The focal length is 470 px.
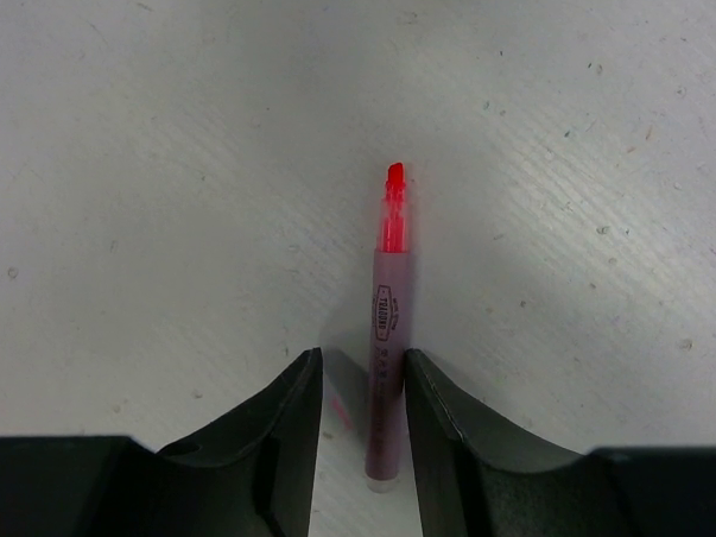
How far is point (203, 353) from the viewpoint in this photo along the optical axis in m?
0.167

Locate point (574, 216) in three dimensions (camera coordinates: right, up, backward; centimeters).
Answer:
(6.2, 1.5, -13.3)

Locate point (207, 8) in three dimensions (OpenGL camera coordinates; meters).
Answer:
(-0.046, 0.080, -0.144)

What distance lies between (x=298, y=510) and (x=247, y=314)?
0.238 feet

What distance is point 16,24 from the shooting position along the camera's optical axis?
0.158m

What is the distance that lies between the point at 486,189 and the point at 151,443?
0.154 meters

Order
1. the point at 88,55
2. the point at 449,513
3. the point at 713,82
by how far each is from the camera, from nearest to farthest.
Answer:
the point at 449,513, the point at 713,82, the point at 88,55

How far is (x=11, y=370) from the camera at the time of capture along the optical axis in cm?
18.7

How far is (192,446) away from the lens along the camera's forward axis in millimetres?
77

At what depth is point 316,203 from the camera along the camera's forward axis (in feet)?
0.485

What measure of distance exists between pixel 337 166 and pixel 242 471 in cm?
9.9

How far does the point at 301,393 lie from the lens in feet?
0.352

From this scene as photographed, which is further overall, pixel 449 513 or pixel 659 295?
pixel 659 295

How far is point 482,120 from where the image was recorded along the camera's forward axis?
13.3 centimetres

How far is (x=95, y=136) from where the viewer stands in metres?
0.160
